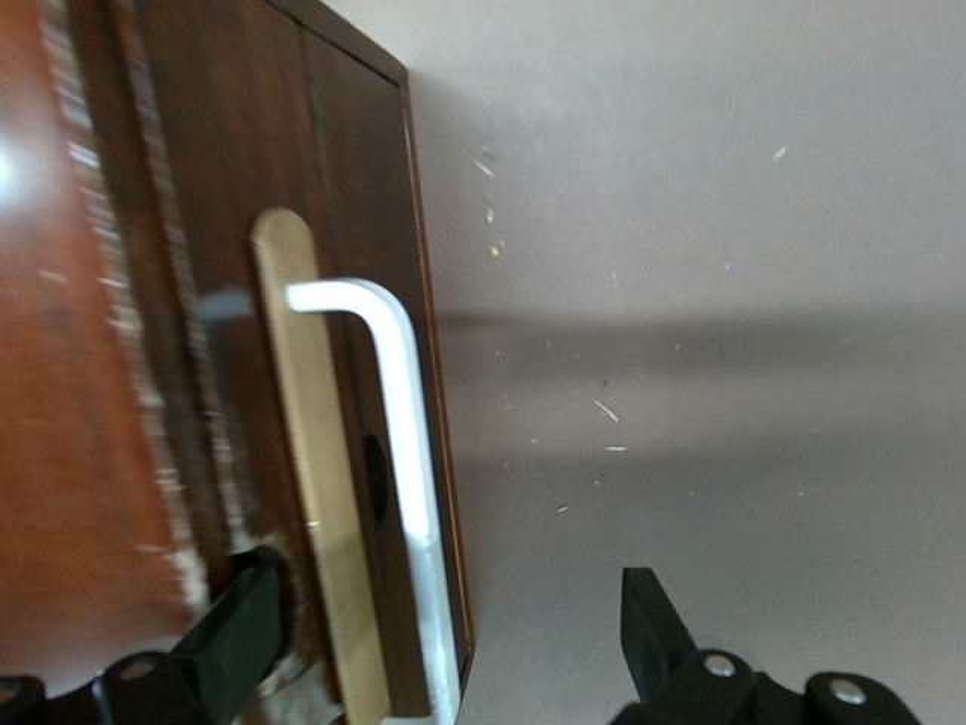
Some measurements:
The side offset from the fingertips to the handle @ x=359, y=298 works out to 2.5 centimeters left.
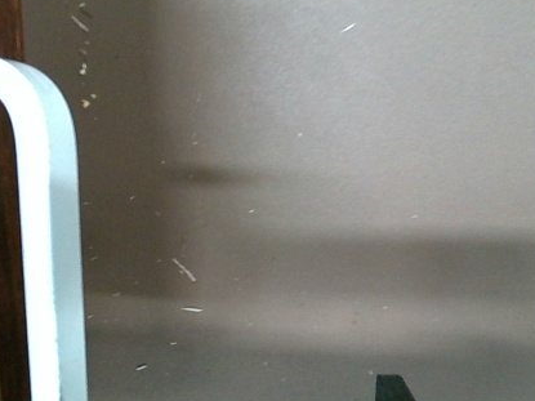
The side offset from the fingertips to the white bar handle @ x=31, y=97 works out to 3.8 centimeters left.
